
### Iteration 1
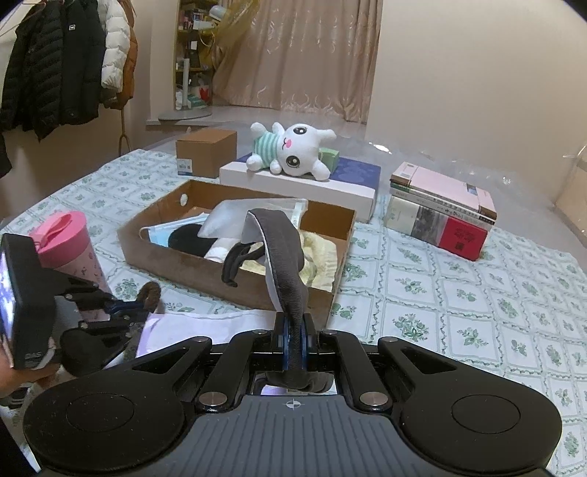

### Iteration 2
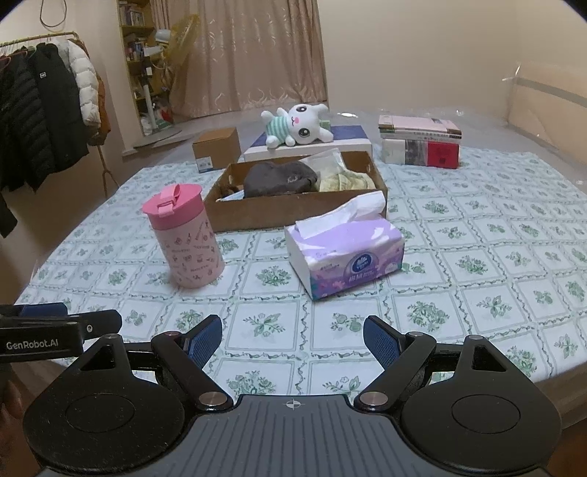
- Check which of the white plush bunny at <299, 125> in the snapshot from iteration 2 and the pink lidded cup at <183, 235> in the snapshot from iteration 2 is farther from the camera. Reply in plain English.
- The white plush bunny lies farther out.
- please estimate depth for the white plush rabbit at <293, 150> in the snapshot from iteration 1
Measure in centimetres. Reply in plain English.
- About 54 centimeters.
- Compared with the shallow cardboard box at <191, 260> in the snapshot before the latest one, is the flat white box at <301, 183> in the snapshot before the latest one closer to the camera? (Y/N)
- N
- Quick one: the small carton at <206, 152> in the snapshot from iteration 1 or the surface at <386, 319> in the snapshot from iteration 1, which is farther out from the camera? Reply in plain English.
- The more distant is the small carton at <206, 152> in the snapshot from iteration 1.
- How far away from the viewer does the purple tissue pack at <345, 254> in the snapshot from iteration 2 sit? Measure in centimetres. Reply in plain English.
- 31 centimeters, roughly.
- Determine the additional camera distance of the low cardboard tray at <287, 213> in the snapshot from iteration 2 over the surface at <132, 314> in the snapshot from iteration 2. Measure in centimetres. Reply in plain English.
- My estimate is 12 centimeters.
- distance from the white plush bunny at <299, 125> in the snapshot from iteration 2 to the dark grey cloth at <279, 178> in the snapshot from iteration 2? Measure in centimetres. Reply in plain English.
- Somewhere around 26 centimeters.
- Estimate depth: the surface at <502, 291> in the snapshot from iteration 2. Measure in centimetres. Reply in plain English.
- Its depth is about 29 centimeters.
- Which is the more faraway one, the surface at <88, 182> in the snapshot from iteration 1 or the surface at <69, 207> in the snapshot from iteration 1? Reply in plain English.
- the surface at <88, 182> in the snapshot from iteration 1
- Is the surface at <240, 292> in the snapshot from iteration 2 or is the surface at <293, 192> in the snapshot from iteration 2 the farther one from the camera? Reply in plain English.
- That would be the surface at <293, 192> in the snapshot from iteration 2.
